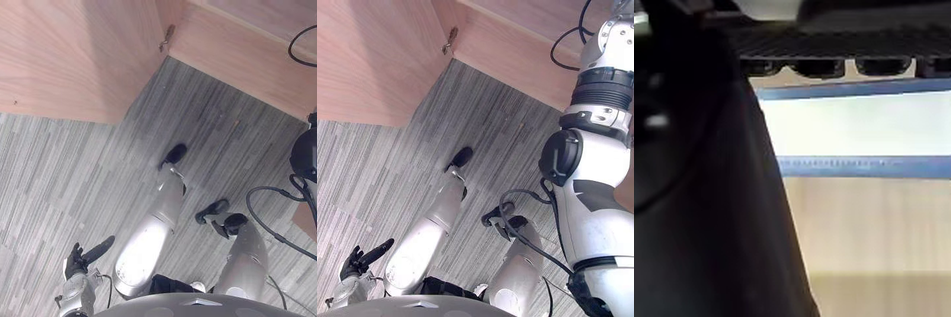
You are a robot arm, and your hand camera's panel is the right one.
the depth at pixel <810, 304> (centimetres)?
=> It's roughly 8.0 centimetres from the lens.
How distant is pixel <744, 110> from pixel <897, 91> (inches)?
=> About 3.3 inches, straight-line.
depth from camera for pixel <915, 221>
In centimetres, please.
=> That's 31.4 centimetres.
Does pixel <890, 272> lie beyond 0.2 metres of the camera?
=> yes
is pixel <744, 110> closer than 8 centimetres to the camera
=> yes
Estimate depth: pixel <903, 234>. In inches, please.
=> Looks like 12.2 inches.
